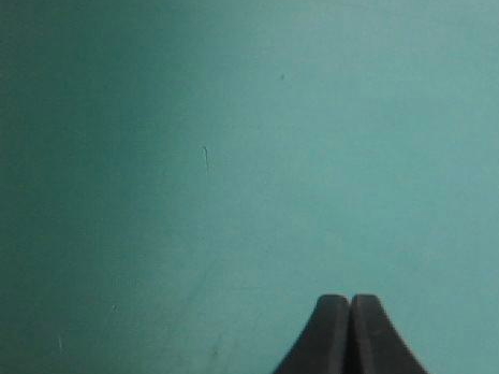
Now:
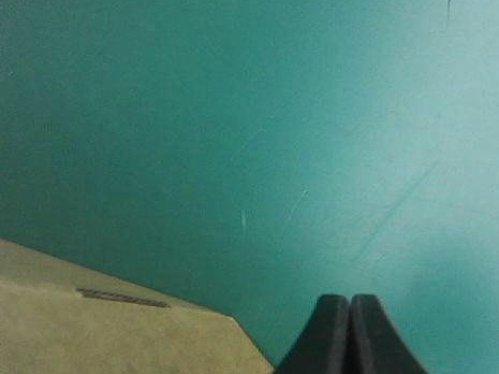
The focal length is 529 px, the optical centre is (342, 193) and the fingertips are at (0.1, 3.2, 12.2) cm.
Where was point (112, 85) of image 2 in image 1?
out of view
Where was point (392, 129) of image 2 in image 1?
[177, 243]
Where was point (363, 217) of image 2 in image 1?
[165, 314]
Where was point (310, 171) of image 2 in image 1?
[116, 289]
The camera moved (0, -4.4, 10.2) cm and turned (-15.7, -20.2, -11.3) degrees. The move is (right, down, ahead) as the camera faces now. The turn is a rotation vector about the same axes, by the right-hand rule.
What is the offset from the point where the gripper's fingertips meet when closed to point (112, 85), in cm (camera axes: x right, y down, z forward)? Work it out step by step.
In image 1: out of view, so can't triangulate
Estimated depth ≈ 30.6 cm
Right of the camera = (x - centre x) · depth / focal length = (112 - 342) · 30.6 / 529 = -13.3 cm
Down from the camera = (y - centre y) · depth / focal length = (85 - 193) · 30.6 / 529 = -6.2 cm
From the fingertips = (right, down, depth) - fingertips = (-13.3, -6.2, 30.6) - (0.1, 3.2, 12.2) = (-13.4, -9.4, 18.4) cm
Between the fingers? no
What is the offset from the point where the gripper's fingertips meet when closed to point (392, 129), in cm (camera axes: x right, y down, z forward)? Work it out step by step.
In image 1: (177, 243)
Lens distortion: small
Without the rotation = (177, 243) rotated by (15.7, 20.2, 11.3) degrees = (375, 83)
Disparity in y = 83 - 129 = -46 px
Pixels from centre = 83 - 193 = -110 px
Depth = (focal length · move down - pixels from centre · move ahead) / disparity = (529 · (-4.4) - (-110) · 10.2) / (-46) = (-2327.6 - (-1122)) / (-46) = -1205.6 / (-46) = 26.2 cm
Right of the camera = (x - centre x) · depth / focal length = (392 - 342) · 26.2 / 529 = 2.5 cm
Down from the camera = (y - centre y) · depth / focal length = (129 - 193) · 26.2 / 529 = -3.2 cm
From the fingertips = (right, down, depth) - fingertips = (2.5, -3.2, 26.2) - (0.1, 3.2, 12.2) = (2.4, -6.4, 14.0) cm
Between the fingers? no
